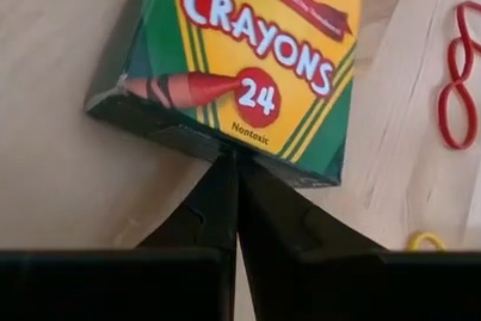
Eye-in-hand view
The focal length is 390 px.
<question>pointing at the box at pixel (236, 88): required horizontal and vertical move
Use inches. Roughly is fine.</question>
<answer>left: 0 inches, up: 1 inch</answer>
